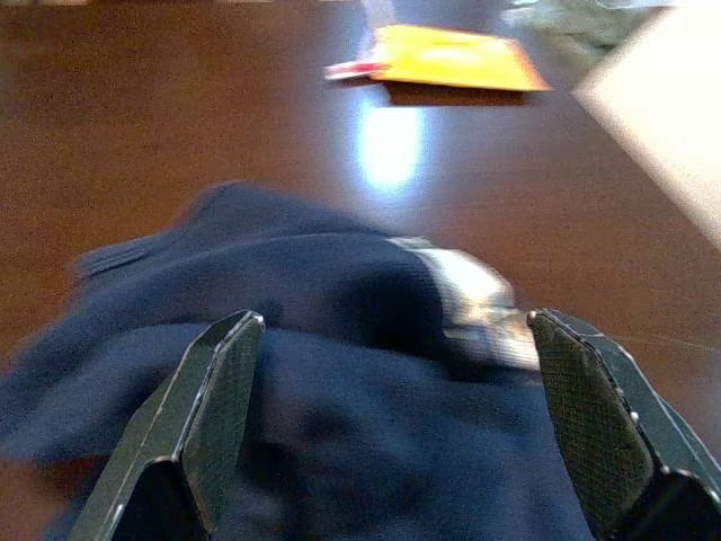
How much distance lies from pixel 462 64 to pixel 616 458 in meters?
0.410

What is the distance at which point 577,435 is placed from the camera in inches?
3.40

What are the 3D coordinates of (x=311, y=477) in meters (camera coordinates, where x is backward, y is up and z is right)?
(-0.111, -0.051, -0.012)

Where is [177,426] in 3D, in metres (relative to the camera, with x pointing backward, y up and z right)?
(-0.070, -0.024, -0.028)

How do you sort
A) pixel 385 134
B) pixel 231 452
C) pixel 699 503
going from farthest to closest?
pixel 385 134 → pixel 231 452 → pixel 699 503

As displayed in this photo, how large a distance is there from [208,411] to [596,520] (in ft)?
0.225

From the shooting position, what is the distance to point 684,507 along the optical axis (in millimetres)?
64

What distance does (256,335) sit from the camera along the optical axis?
0.338 ft

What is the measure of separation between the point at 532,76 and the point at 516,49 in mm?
54

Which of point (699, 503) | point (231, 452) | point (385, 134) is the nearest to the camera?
point (699, 503)

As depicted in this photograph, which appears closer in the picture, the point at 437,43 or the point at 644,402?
the point at 644,402

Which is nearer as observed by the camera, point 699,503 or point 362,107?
point 699,503

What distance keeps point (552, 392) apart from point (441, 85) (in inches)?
13.92

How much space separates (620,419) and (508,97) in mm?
380

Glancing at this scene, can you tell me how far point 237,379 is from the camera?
3.58 inches

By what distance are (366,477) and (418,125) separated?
0.293 meters

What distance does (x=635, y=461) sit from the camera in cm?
6.9

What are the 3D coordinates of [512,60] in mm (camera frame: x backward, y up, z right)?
(-445, 202, 146)

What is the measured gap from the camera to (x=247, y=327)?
100mm

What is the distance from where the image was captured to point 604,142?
37.1 centimetres

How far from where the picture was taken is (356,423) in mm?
107

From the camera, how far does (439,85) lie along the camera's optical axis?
398 mm
